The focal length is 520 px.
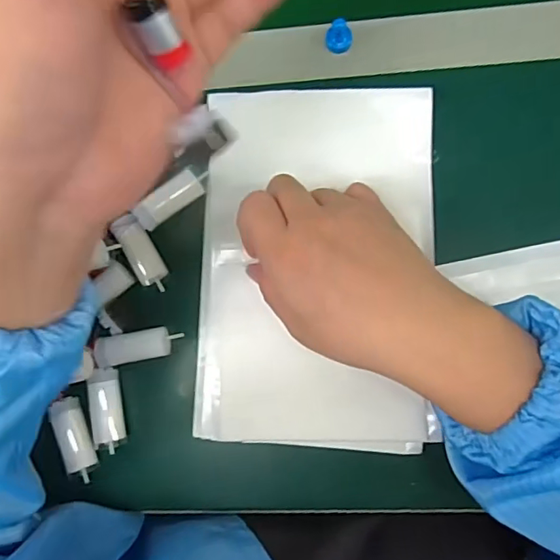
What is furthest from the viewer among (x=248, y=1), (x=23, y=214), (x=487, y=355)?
(x=487, y=355)

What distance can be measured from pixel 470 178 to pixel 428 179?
3.1 cm

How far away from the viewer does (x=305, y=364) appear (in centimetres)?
35.4

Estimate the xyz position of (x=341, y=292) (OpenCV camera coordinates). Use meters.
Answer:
(0.031, 0.006, 0.268)

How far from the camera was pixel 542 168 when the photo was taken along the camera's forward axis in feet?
1.146

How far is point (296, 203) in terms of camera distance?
307mm

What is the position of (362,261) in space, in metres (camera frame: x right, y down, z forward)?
(0.044, -0.010, 0.275)

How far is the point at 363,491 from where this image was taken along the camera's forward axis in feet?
1.171

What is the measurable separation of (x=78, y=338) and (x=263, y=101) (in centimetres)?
21.3

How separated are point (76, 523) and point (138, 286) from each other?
0.501 feet

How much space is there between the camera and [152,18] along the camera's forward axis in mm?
183

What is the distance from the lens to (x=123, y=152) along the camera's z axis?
192mm

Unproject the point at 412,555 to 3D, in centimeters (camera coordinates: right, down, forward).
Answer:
(7.9, 16.3, 30.9)

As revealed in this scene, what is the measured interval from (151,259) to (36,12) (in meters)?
0.220

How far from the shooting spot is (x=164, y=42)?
0.189 meters

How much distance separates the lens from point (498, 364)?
24.9 centimetres

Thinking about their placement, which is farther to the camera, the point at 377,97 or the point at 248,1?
the point at 377,97

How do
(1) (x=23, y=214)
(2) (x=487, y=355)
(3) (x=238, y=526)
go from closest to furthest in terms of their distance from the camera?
(1) (x=23, y=214)
(2) (x=487, y=355)
(3) (x=238, y=526)

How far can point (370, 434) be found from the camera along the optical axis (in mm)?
343

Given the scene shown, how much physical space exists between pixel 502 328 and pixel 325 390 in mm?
134

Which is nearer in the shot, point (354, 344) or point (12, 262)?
point (12, 262)

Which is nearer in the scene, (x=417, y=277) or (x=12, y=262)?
(x=12, y=262)

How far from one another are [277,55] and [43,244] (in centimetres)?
26.6
